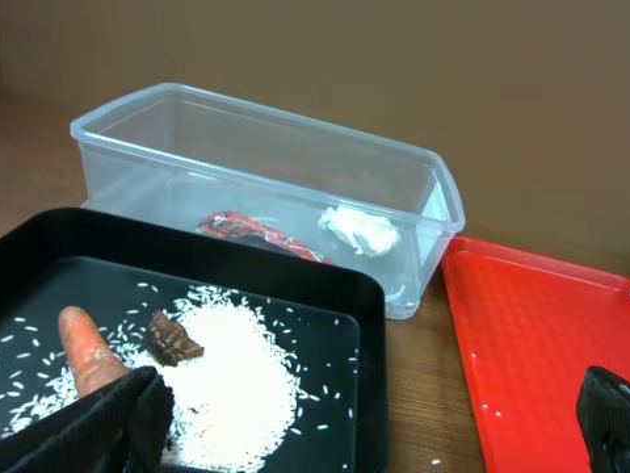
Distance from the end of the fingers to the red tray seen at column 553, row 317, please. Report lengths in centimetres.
40.9
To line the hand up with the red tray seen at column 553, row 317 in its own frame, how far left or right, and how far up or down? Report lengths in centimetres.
19.1 to the right / 20.3 down
